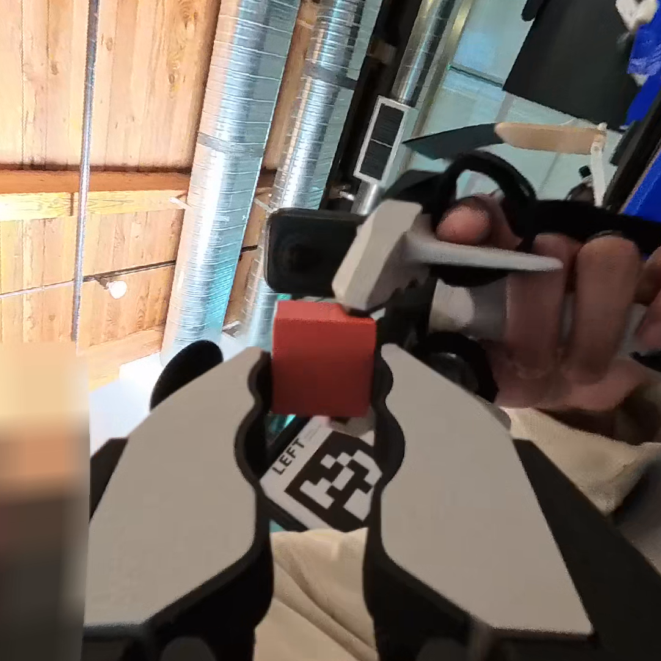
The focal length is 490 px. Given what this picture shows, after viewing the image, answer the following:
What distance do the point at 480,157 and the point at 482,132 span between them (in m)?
1.23

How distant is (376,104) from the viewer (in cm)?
460.5

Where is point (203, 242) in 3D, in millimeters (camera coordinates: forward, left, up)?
(3297, 846, 549)

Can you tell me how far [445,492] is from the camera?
79 mm

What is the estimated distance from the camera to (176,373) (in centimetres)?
178.5

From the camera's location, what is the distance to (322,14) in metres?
3.37

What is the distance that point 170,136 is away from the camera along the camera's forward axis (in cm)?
342.6

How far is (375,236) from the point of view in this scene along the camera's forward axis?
0.14 meters

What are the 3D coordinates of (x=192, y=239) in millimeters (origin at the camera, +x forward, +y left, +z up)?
(3315, 923, 568)

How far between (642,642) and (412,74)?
5.01 m

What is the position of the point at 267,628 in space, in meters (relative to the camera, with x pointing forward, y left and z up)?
(0.392, 0.055, -0.257)

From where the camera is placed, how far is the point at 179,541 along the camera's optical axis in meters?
0.07

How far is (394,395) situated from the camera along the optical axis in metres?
0.10

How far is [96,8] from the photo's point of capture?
7.313 ft
